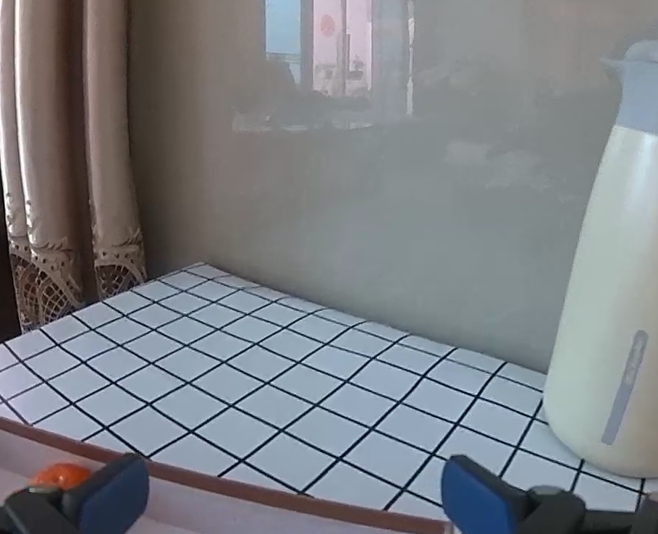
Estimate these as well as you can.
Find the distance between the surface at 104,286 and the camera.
66 centimetres
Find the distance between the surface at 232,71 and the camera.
57 centimetres
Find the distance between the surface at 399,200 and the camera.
49 centimetres
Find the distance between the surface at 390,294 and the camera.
52 centimetres
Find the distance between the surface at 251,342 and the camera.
47 centimetres
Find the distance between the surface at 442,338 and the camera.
50 centimetres
